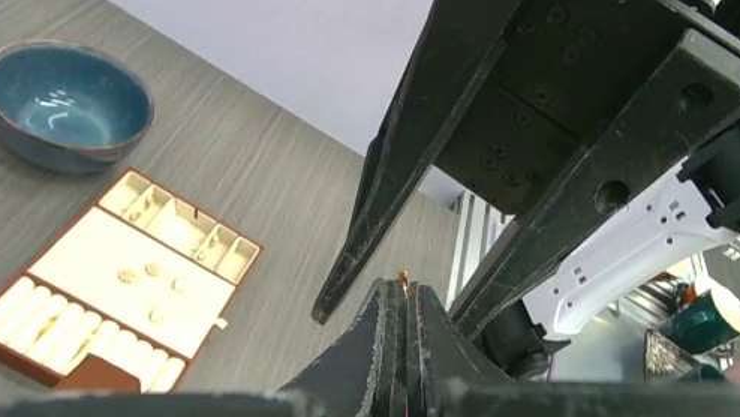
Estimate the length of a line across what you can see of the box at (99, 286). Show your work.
True span ~ 15.4 cm
Endpoints: (41, 251), (202, 347)
Apparent span = sqrt((202 - 41)**2 + (347 - 251)**2) = 187 px
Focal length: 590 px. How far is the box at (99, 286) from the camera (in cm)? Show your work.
Depth = focal length * true span / apparent span = 590 * 15.4 / 187 = 48.6 cm
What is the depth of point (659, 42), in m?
0.15
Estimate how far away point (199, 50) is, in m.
0.81
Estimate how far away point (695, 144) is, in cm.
15.0
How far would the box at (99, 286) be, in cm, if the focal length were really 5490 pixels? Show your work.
Depth = focal length * true span / apparent span = 5490 * 15.4 / 187 = 452.1 cm
